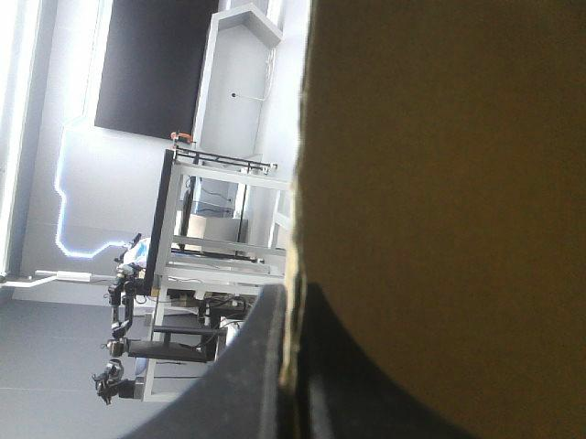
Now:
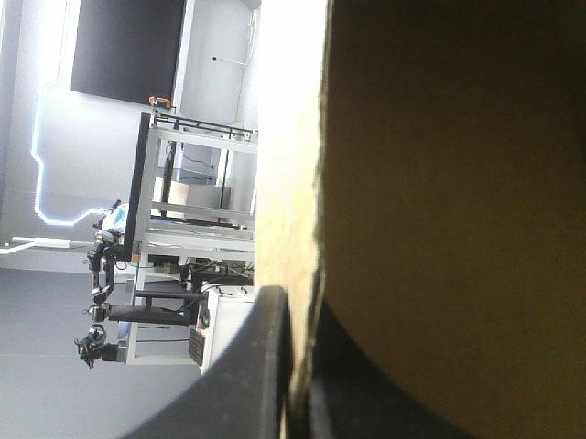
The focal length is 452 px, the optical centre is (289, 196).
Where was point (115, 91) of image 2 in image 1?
[138, 126]
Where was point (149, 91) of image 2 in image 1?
[170, 126]
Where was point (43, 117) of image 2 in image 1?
[67, 152]
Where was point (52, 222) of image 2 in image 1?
[73, 255]
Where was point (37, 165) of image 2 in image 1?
[60, 198]
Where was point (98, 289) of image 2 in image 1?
[117, 323]
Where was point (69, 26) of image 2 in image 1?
[95, 65]
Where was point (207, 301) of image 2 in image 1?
[225, 337]
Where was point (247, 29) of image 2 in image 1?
[265, 66]
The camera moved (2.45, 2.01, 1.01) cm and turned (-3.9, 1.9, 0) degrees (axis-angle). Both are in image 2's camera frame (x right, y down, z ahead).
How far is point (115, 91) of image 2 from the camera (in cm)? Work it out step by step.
Same point in image 1: (138, 126)
Lens distortion: small
With the camera's turn undone = (138, 126) rotated by (3.9, -1.9, 0) degrees = (119, 93)
Parallax in x = 119 - 115 = 4 px, too small to triangulate
Depth by eye: about 460.1 cm
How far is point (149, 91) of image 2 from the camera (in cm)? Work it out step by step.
Same point in image 1: (170, 126)
Lens distortion: small
With the camera's turn undone = (170, 126) rotated by (3.9, -1.9, 0) degrees = (152, 93)
Parallax in x = 152 - 149 = 3 px, too small to triangulate
Depth by eye: about 468.4 cm
